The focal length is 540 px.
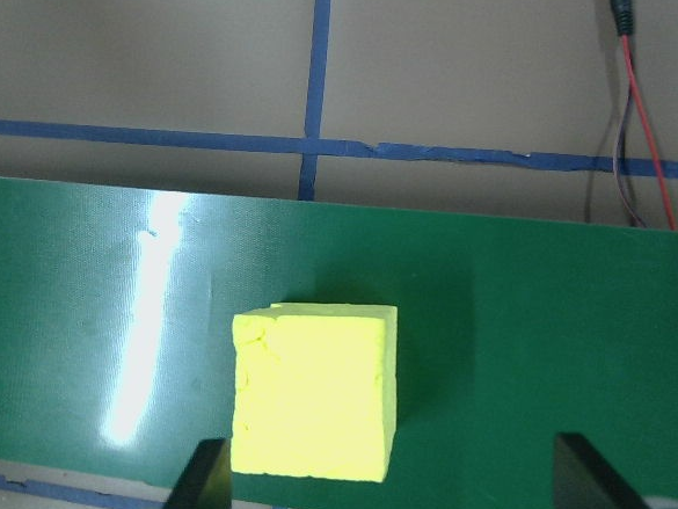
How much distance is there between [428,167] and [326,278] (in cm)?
10.7

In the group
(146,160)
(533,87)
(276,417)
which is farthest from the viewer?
(146,160)

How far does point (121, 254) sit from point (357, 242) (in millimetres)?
121

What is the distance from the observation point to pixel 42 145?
0.361m

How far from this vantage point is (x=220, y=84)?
341 millimetres

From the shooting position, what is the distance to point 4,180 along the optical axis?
0.285 meters

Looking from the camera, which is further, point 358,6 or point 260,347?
point 358,6

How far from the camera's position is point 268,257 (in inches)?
10.38

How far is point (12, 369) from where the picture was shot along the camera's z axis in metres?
0.284

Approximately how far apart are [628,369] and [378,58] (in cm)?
22.0

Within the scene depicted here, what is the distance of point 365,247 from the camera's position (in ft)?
0.843

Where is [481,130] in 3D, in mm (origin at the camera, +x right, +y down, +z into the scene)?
(85, -74, 316)

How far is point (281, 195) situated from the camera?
335 millimetres

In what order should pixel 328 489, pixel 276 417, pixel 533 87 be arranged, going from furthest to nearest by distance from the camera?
1. pixel 533 87
2. pixel 328 489
3. pixel 276 417

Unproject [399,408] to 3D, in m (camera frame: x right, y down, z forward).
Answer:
(0.029, 0.073, 0.254)

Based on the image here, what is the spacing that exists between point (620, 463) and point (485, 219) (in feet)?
0.412

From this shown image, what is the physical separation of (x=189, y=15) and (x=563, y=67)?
0.766 ft

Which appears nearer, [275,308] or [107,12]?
[275,308]

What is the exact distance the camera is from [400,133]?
0.324 metres

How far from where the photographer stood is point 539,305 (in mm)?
245

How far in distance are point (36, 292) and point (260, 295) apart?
0.395ft

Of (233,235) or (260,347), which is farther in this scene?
(233,235)

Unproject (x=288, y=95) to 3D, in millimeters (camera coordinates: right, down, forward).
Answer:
(-32, -99, 334)
